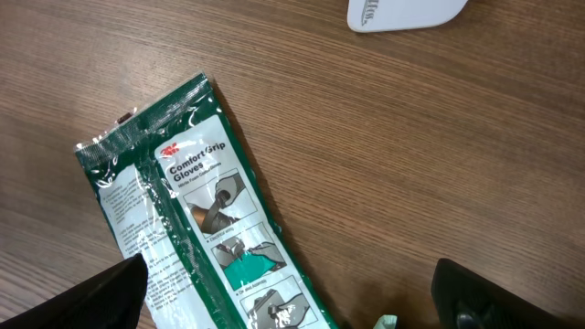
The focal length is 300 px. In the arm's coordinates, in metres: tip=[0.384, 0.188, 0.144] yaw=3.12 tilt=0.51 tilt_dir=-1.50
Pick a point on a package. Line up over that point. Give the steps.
Package: pixel (171, 177)
Going straight down, the gripper lands at: (299, 219)
Error right in the picture ≈ -0.105 m
Error up in the picture ≈ 0.034 m
Picture right, in the arm's axes = (cos(yaw), sin(yaw)) = (cos(3.12), sin(3.12)) = (-1.000, 0.022)
Picture up, in the arm's axes = (-sin(yaw), cos(yaw)) = (-0.022, -1.000)
Move = error right × picture right + error up × picture up = -0.105 × (-1.000, 0.022) + 0.034 × (-0.022, -1.000) = (0.104, -0.036) m
Goal = tip + move = (0.384, 0.188) + (0.104, -0.036) = (0.488, 0.152) m
Length of the move = √(0.104² + (-0.036)²) = 0.110 m
Lined up before moving (within 0.02 m)? 0.110 ≥ 0.02, so no
